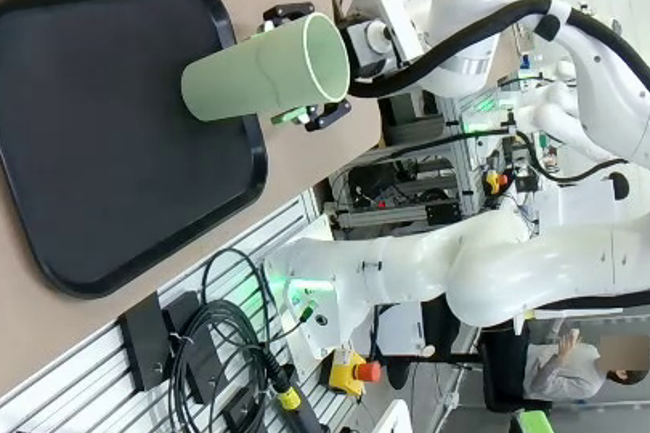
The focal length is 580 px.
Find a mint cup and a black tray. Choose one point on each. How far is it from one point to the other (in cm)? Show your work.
Mint cup: at (291, 66), depth ≈ 50.5 cm
Black tray: at (119, 178), depth ≈ 50.6 cm
Difference across the image ≈ 18.5 cm
Depth difference = 50.6 - 50.5 = 0.1 cm
Total distance = √(difference across the image² + depth difference²) = √(18.5² + 0.1²) = 18.5 cm
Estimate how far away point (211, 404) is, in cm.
80.5
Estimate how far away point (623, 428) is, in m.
3.438
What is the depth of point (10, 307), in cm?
40.2
